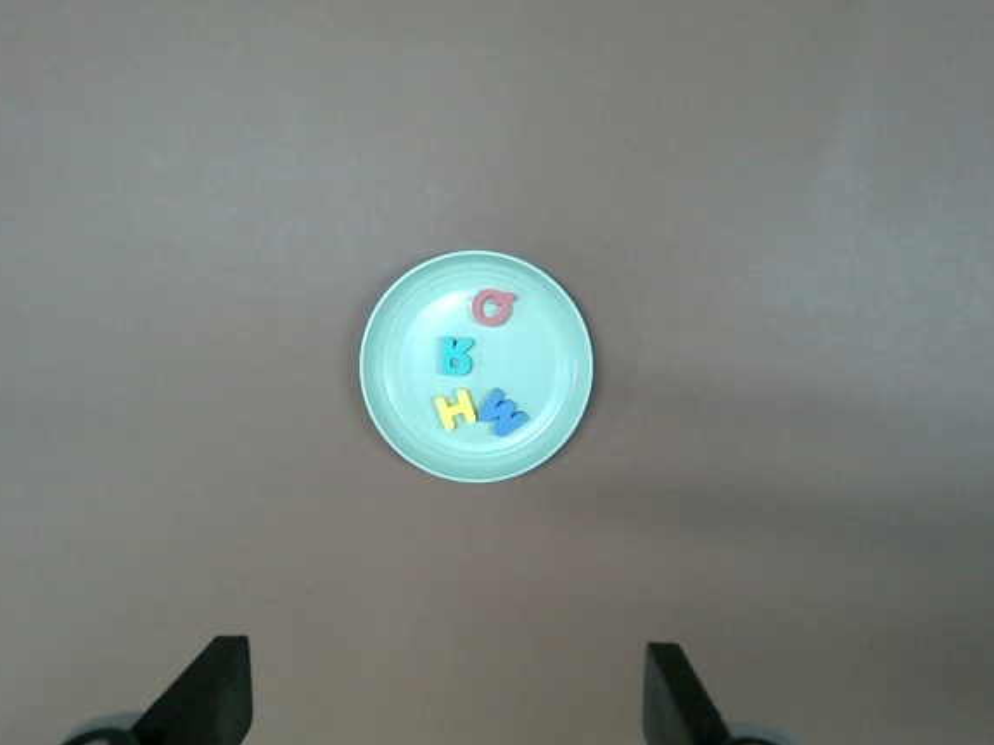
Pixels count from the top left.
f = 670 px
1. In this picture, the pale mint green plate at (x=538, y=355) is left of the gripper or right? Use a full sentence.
To reach the pale mint green plate at (x=538, y=355), the hand has to go right.
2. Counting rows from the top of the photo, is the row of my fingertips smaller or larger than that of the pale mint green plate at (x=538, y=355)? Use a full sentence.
The row number is larger for the fingertips.
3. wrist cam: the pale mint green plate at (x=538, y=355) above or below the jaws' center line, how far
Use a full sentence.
For the arm to point straight at the pale mint green plate at (x=538, y=355), its up/down shift in the gripper's own frame is 8.3 centimetres up.
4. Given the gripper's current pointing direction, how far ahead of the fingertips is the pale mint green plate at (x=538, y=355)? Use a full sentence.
For the fingertips to be even with the pale mint green plate at (x=538, y=355), the arm must advance 43.5 centimetres.
